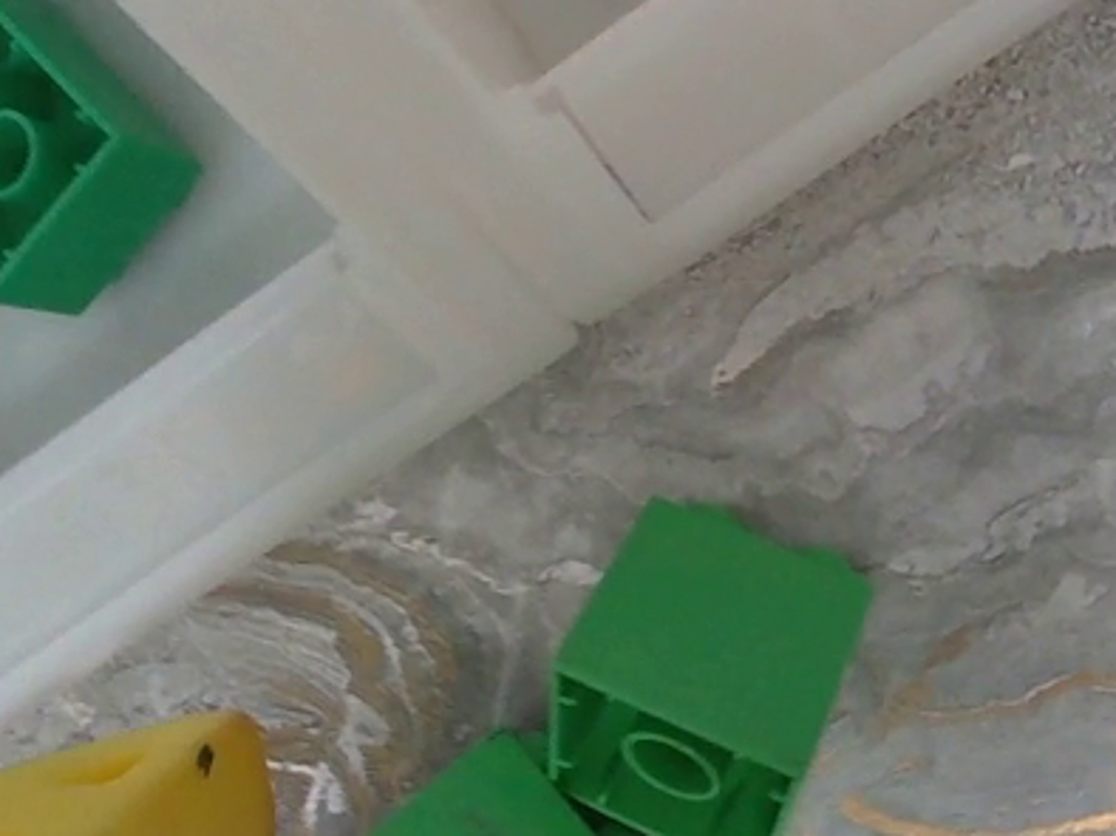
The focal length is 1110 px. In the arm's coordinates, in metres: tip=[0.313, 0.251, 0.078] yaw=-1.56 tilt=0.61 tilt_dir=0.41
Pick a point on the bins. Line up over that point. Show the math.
Bins: pixel (485, 145)
Where the gripper would land: (776, 687)
Gap right in the image ≈ -0.023 m
Gap up in the image ≈ 0.059 m
Image right, in the arm's axes = (cos(yaw), sin(yaw)) = (cos(-1.56), sin(-1.56)) = (0.011, -1.000)
Image up, in the arm's axes = (-sin(yaw), cos(yaw)) = (1.000, 0.011)
Move = gap right × image right + gap up × image up = -0.023 × (0.011, -1.000) + 0.059 × (1.000, 0.011) = (0.059, 0.024) m
New position = tip + move = (0.313, 0.251) + (0.059, 0.024) = (0.372, 0.275) m
Length of the move = √(0.059² + 0.024²) = 0.064 m
Already lined up (within 0.02 m)? 0.064 ≥ 0.02, so no
